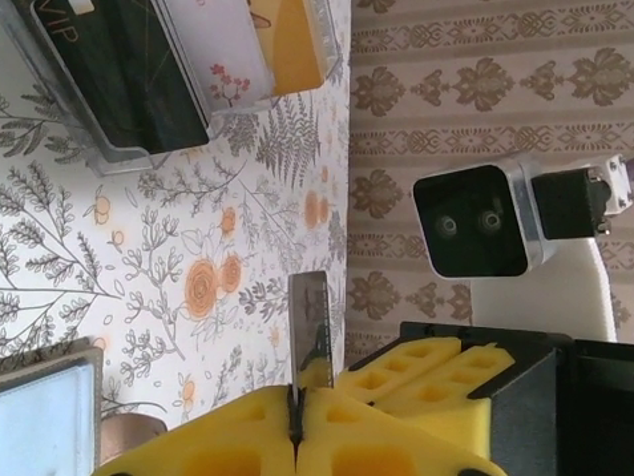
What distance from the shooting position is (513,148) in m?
0.656

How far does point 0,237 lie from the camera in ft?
0.642

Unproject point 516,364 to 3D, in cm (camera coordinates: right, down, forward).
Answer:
(5.6, 3.6, 15.0)

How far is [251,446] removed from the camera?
0.070 m

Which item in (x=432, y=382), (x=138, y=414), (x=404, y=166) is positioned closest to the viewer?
(x=432, y=382)

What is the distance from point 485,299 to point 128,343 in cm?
18.2

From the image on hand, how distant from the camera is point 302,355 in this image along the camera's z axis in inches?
4.64

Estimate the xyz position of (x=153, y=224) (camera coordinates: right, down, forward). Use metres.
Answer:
(-0.093, -0.008, 0.288)

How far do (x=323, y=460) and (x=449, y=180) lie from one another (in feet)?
0.467

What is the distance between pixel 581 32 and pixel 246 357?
21.52 inches

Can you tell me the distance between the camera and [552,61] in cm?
63.8

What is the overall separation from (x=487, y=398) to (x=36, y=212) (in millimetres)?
186

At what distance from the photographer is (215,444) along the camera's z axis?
0.070 metres

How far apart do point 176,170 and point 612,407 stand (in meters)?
0.243

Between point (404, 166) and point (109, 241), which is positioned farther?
point (404, 166)

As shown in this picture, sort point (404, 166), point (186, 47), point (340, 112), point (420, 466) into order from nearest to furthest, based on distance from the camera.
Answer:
point (420, 466) → point (186, 47) → point (340, 112) → point (404, 166)

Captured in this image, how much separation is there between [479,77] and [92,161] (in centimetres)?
55.8

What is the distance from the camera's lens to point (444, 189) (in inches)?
7.62

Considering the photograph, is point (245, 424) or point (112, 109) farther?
point (112, 109)

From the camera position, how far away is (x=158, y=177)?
290mm

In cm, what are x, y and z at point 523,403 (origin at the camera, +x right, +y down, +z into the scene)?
(5.5, 4.4, 14.3)

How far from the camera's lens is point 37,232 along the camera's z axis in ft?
0.696

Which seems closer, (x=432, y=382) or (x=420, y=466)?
(x=420, y=466)
